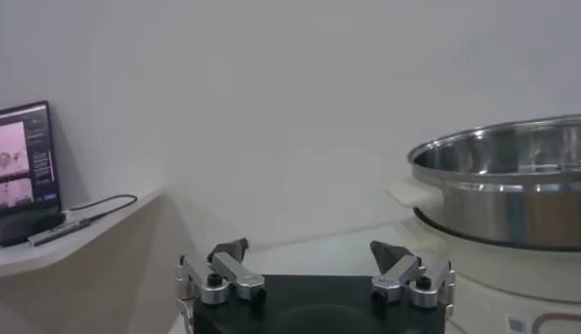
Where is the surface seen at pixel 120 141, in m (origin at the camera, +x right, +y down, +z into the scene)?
(-0.404, -0.060, 0.761)

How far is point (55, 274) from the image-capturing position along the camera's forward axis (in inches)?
32.84

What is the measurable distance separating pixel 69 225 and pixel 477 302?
24.19 inches

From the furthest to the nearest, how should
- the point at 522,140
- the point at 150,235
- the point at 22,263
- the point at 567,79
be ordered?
the point at 150,235
the point at 567,79
the point at 522,140
the point at 22,263

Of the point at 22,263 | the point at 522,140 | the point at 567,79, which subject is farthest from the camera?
the point at 567,79

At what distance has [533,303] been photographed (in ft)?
1.04

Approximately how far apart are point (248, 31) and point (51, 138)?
20.75 inches

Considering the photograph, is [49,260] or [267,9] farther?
[267,9]

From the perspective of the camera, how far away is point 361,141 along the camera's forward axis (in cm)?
71.7

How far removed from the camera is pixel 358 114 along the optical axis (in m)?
0.71

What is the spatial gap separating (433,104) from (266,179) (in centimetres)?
41.0

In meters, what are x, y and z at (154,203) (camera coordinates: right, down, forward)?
(-0.332, 0.089, 0.781)

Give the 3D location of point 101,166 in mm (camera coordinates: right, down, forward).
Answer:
(-458, -2, 776)

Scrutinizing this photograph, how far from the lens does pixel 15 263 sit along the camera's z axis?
438mm

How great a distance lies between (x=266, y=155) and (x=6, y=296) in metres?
0.81

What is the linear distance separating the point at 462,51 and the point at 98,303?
3.529ft

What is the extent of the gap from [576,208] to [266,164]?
0.57 m

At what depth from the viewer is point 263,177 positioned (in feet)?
2.46

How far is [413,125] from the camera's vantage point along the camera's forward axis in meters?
0.70

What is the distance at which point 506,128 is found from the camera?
1.666ft

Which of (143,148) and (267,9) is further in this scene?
(143,148)

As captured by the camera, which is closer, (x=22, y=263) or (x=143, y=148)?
(x=22, y=263)

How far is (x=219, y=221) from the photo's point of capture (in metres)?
0.78
